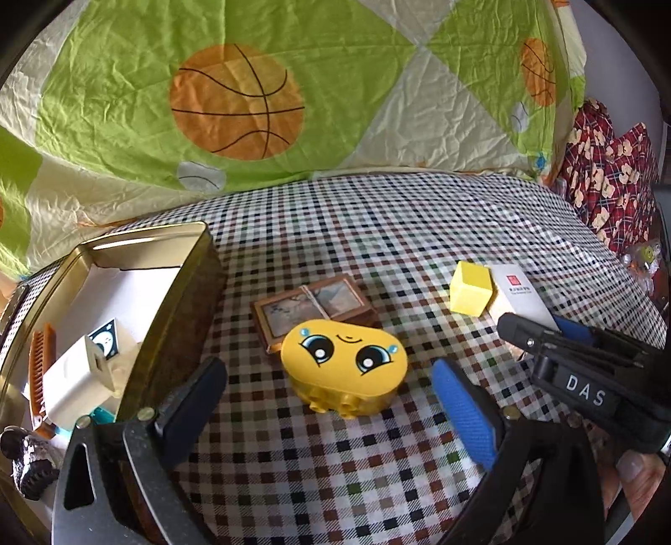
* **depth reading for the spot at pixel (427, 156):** 342 mm
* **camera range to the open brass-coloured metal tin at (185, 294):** 139 mm
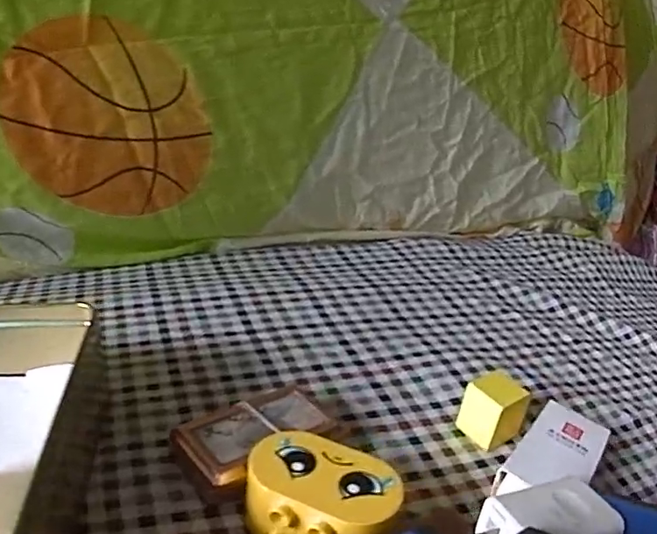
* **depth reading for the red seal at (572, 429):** 245 mm
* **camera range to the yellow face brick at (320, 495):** 180 mm
